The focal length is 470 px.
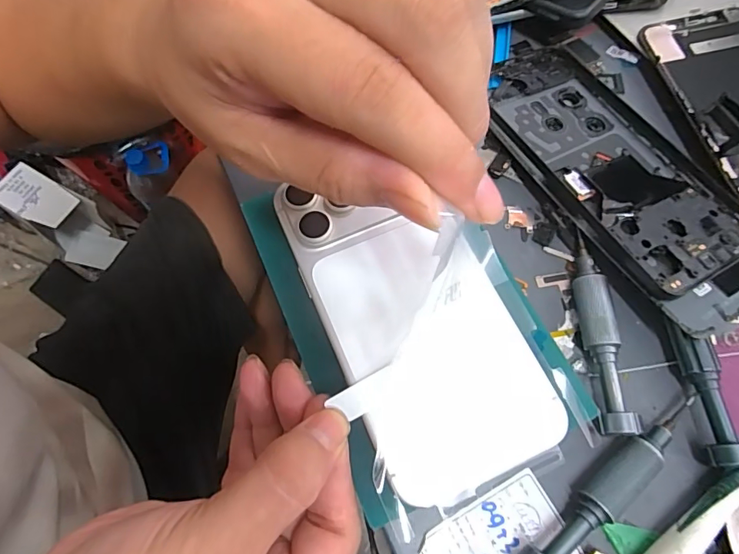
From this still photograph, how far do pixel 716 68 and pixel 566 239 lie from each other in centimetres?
14.6

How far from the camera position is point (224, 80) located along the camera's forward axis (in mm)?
132

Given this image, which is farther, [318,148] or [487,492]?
[487,492]

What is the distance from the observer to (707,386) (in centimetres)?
20.9

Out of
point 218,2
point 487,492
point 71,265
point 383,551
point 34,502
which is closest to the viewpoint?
point 218,2

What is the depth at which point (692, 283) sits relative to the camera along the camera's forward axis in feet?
0.724

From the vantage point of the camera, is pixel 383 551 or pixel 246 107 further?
pixel 383 551

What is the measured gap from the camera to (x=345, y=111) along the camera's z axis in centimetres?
12.0

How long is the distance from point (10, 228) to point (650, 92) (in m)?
1.273

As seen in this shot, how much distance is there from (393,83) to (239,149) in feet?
0.204

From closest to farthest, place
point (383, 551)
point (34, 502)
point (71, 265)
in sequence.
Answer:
point (34, 502)
point (383, 551)
point (71, 265)

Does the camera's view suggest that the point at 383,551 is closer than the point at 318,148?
No

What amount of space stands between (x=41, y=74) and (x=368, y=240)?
20.6 cm

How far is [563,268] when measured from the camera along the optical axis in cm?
24.4

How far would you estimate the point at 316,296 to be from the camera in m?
0.217

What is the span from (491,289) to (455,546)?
0.110 meters

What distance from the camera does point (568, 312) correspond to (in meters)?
0.236

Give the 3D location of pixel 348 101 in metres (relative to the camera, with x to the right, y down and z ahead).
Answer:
(-0.005, -0.044, 0.117)

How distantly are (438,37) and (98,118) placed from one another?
243 millimetres

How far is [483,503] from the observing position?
20.4 centimetres

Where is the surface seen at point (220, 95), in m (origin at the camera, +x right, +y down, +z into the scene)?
(-0.046, -0.056, 0.143)

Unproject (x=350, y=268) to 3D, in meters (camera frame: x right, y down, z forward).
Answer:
(-0.009, -0.004, 0.220)

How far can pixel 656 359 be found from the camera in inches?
8.87
